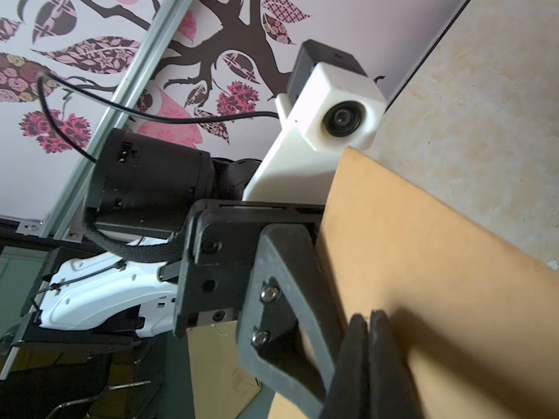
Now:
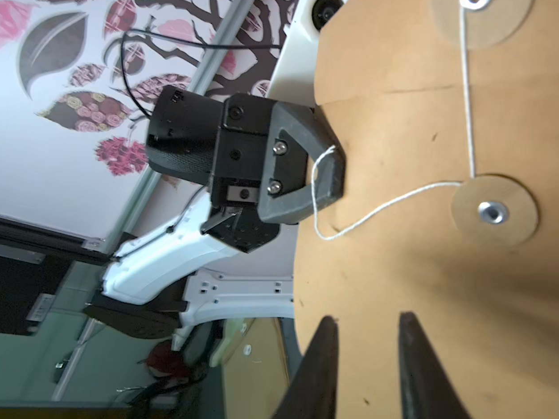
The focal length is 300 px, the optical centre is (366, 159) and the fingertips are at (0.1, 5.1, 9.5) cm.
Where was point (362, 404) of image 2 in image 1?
out of view
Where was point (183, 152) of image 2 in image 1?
[134, 222]
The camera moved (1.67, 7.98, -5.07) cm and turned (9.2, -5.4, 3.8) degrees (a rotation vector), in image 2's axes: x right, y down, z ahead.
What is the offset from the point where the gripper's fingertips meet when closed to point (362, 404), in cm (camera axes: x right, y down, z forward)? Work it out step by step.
In image 1: out of view, so can't triangulate
Depth ≈ 12.1 cm
Right of the camera ≈ -0.1 cm
Down from the camera ≈ 9.2 cm
Offset = (right, down, depth) - fingertips = (-0.1, 9.2, 12.1) - (0.1, 5.1, 9.5) = (-0.2, 4.1, 2.6) cm
Would the fingertips close on that exact spot? no
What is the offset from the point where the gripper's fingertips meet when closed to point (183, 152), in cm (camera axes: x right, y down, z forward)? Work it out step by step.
In image 1: (134, 222)
Lens distortion: small
With the camera's turn undone = (134, 222) rotated by (-9.2, 5.4, -3.8) degrees = (172, 283)
Shift in y = 283 - 152 = 131 px
Pixels from centre = 283 - 159 = 124 px
Depth = (focal length × move down - pixels from centre × move ahead) / shift = (300 × 7.98 - 124 × (-5.07)) / 131 = (2394 - (-628.68)) / 131 = 3022.68 / 131 = 23.1 cm
Right of the camera = (x - centre x) × depth / focal length = (183 - 366) × 23.1 / 300 = -14.1 cm
Down from the camera = (y - centre y) × depth / focal length = (152 - 159) × 23.1 / 300 = -0.5 cm
Offset = (right, down, depth) - fingertips = (-14.1, -0.5, 23.1) - (0.1, 5.1, 9.5) = (-14.2, -5.6, 13.6) cm
Would the fingertips close on that exact spot? no
